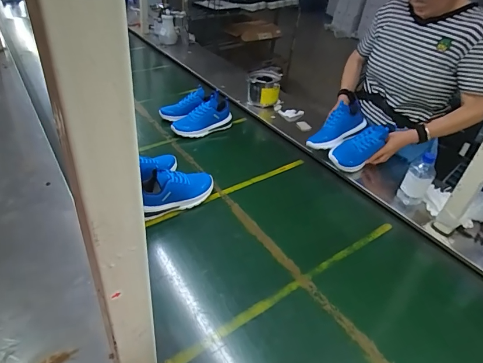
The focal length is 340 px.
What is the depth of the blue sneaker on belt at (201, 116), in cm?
135.0
